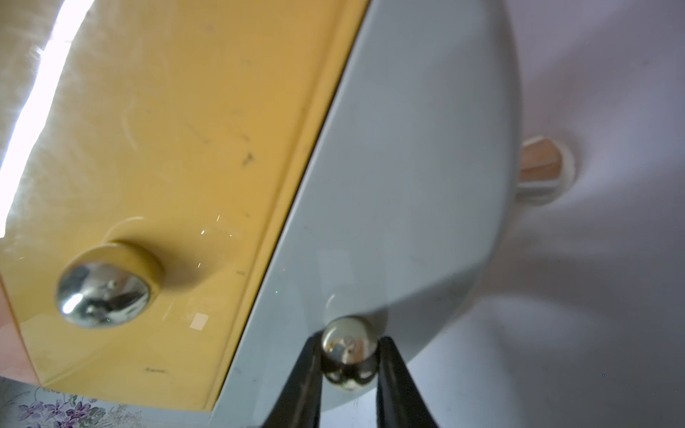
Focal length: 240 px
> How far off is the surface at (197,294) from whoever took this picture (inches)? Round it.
Roughly 3 inches.
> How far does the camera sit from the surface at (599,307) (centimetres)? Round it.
Close to 7 centimetres.
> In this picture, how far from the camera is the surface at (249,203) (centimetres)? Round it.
About 7 centimetres from the camera.
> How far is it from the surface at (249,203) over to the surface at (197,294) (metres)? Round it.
They're about 0.04 metres apart.
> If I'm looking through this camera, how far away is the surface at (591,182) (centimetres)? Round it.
Around 9 centimetres.
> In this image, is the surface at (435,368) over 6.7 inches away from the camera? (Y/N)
N
